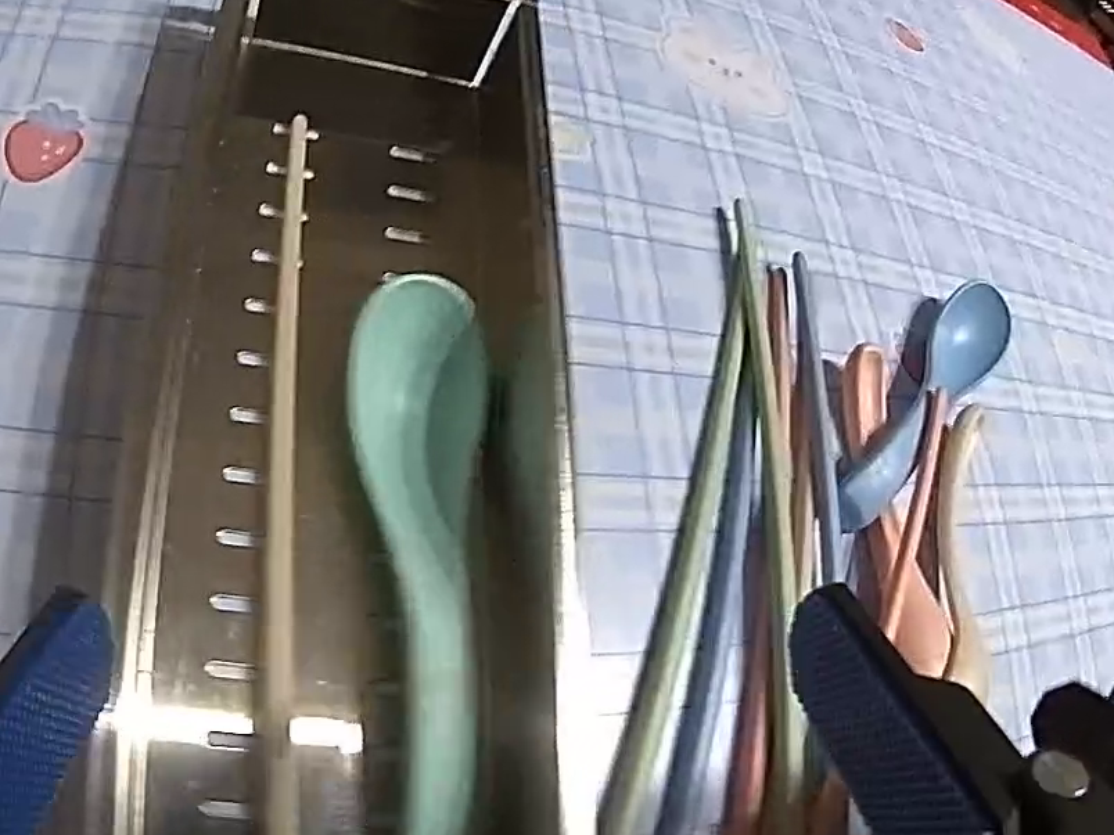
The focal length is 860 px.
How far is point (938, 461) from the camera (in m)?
0.272
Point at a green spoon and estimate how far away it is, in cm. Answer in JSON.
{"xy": [420, 352], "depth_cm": 21.7}
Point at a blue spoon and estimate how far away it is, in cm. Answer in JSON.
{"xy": [966, 339], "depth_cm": 30.0}
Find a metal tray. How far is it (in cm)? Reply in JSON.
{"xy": [412, 71], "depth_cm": 28.1}
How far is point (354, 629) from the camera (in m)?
0.194
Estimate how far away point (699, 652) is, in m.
0.220
